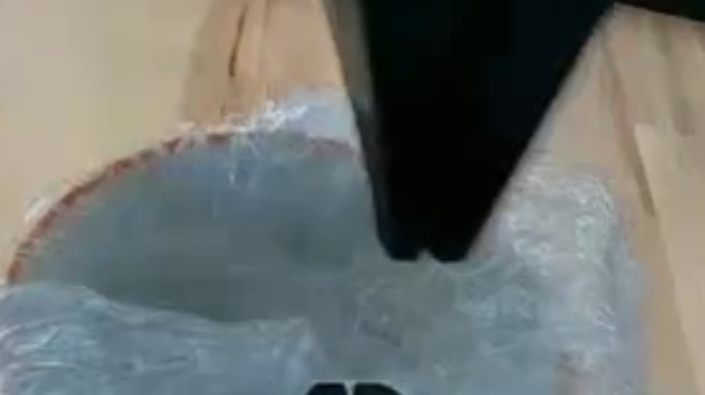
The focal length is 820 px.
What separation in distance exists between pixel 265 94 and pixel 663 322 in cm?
16.9

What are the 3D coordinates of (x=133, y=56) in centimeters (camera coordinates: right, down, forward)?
(-8.8, -5.6, 32.7)

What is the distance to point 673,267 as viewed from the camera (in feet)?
1.026

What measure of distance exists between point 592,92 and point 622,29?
6.7cm

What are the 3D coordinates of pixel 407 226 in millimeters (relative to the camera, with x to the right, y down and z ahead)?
(7, 4, 108)

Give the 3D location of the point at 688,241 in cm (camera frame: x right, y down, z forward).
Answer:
(12.7, 1.8, 32.5)

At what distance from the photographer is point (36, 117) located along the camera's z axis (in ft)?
0.946

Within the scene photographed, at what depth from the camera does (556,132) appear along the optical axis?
1.170 feet

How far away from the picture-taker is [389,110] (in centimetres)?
9.9

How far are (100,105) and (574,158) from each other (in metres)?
0.190

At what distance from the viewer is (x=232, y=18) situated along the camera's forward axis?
36.1 cm

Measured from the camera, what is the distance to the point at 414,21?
9.5cm

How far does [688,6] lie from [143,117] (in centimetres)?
30.1

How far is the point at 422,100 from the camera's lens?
0.326ft

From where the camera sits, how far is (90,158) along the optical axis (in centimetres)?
28.1

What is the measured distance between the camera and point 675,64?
42.0cm
